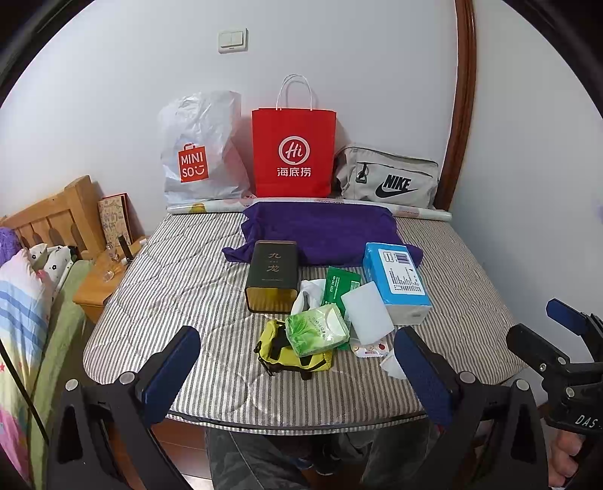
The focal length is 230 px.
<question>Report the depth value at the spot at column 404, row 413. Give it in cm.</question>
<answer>Around 24.5 cm</answer>
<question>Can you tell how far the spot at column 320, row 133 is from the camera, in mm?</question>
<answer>Around 557 mm</answer>
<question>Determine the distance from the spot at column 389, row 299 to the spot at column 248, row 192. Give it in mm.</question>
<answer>Around 516 mm</answer>
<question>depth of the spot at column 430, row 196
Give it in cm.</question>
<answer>Around 65.9 cm</answer>
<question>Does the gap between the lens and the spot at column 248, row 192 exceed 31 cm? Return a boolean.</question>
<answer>True</answer>
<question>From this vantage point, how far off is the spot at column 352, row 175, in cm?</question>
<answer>Around 64.5 cm</answer>
